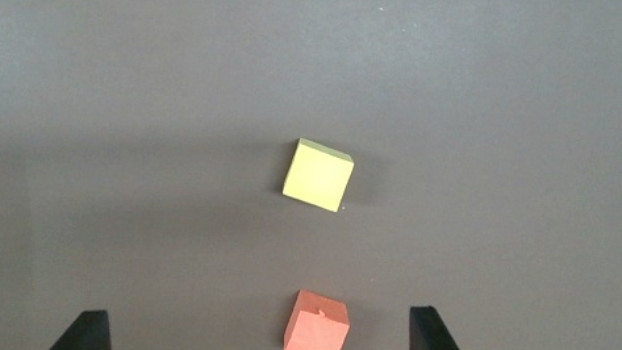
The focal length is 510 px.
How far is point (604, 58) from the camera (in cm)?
58.9
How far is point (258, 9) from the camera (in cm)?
59.1
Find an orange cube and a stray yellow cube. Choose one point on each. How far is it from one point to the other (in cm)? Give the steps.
Orange cube: at (320, 324), depth ≈ 57.0 cm
Stray yellow cube: at (320, 173), depth ≈ 55.2 cm
Offset across the image ≈ 17.2 cm
Depth offset = 57.0 − 55.2 = 1.8 cm
Straight-line distance = √(offset across the image² + depth offset²) = √(17.2² + 1.8²) = 17.3 cm
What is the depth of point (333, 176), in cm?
55.2
